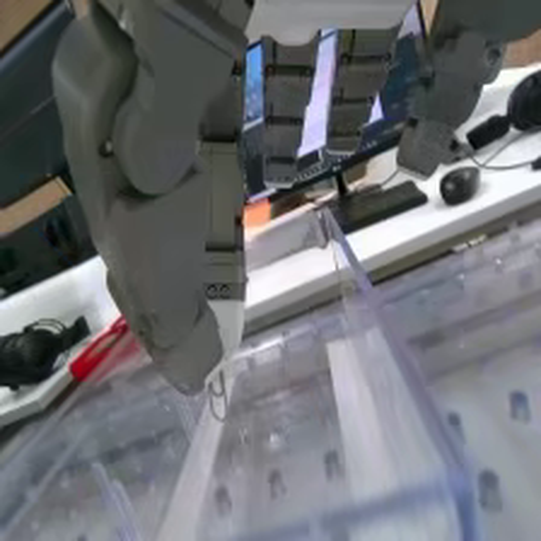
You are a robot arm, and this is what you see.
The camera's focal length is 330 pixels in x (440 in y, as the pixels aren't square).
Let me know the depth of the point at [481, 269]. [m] 0.211 meters.
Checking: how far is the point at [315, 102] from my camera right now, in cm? 86.4 centimeters.
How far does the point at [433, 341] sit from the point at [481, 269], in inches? 2.8 inches.
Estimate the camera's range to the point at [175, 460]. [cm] 17.0 centimeters.
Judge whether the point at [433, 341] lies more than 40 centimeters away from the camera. No.
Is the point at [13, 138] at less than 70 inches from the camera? Yes.
